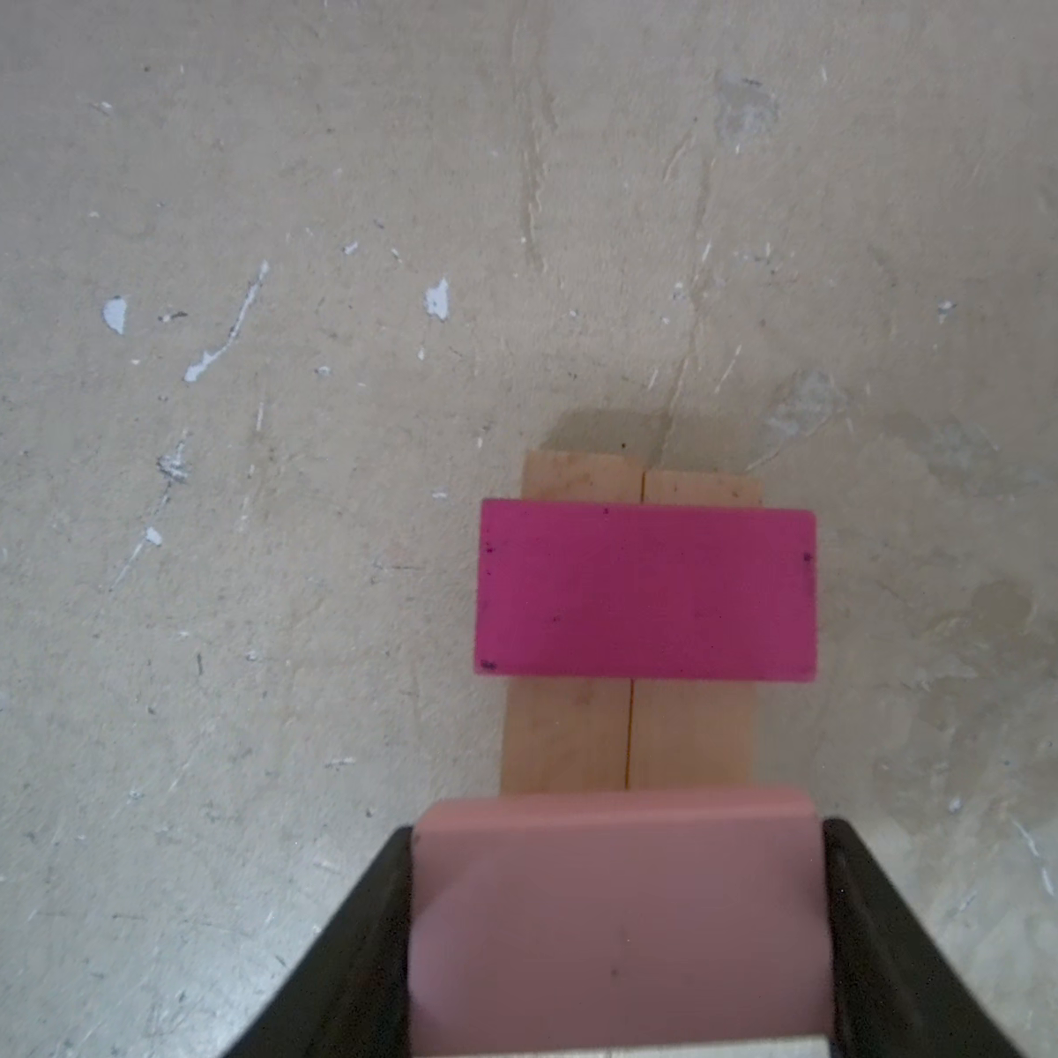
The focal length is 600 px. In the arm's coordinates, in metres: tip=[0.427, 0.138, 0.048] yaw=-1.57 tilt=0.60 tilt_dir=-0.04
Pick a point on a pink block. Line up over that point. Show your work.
Pink block: pixel (616, 924)
Going straight down, the gripper lands at: (602, 865)
Gap right in the picture ≈ 0.001 m
Gap up in the picture ≈ -0.002 m
Picture right, in the arm's axes = (cos(yaw), sin(yaw)) = (cos(-1.57), sin(-1.57)) = (0.001, -1.000)
Picture up, in the arm's axes = (-sin(yaw), cos(yaw)) = (1.000, 0.001)
Move = gap right × picture right + gap up × picture up = 0.001 × (0.001, -1.000) + (-0.002) × (1.000, 0.001) = (-0.002, -0.001) m
Target = tip + move = (0.427, 0.138) + (-0.002, -0.001) = (0.425, 0.137) m
Distance to move = √((-0.002)² + (-0.001)²) = 0.002 m
Lined up to begin with (within 0.02 m)? 0.002 < 0.02, so yes
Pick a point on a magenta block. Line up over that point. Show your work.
Magenta block: pixel (645, 589)
Going straight down, the gripper lands at: (602, 865)
Gap right in the picture ≈ 0.007 m
Gap up in the picture ≈ 0.041 m
Picture right, in the arm's axes = (cos(yaw), sin(yaw)) = (cos(-1.57), sin(-1.57)) = (0.001, -1.000)
Picture up, in the arm's axes = (-sin(yaw), cos(yaw)) = (1.000, 0.001)
Move = gap right × picture right + gap up × picture up = 0.007 × (0.001, -1.000) + 0.041 × (1.000, 0.001) = (0.041, -0.007) m
Target = tip + move = (0.427, 0.138) + (0.041, -0.007) = (0.468, 0.131) m
Distance to move = √(0.041² + (-0.007)²) = 0.042 m
Lined up to begin with (within 0.02 m)? 0.042 ≥ 0.02, so no
